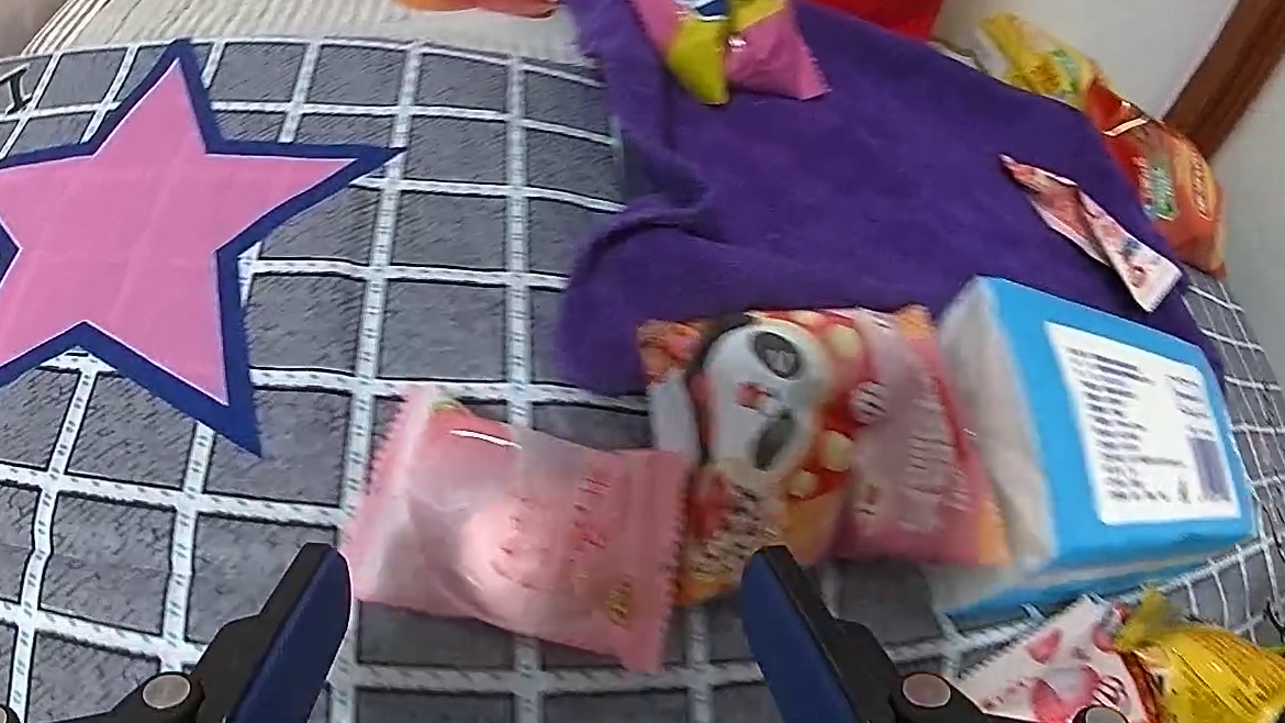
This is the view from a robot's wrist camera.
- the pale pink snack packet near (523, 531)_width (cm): 4.5
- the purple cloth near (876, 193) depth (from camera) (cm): 26.6
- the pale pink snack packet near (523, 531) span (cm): 7.1
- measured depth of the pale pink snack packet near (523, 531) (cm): 14.4
